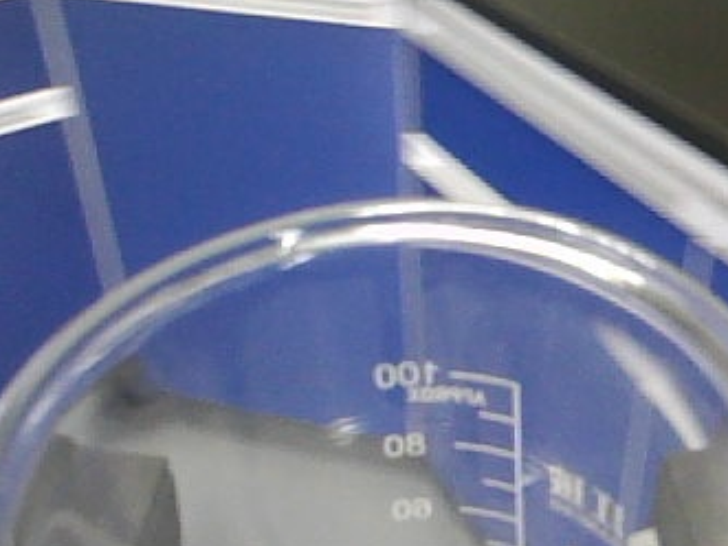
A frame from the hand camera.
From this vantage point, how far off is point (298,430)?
Around 5.2 inches
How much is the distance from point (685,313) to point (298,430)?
Around 1.9 inches
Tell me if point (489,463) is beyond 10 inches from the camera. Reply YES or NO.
NO
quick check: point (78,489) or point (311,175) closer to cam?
Point (78,489)
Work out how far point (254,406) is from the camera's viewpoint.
Around 5.1 inches
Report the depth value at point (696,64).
Around 29.1 inches
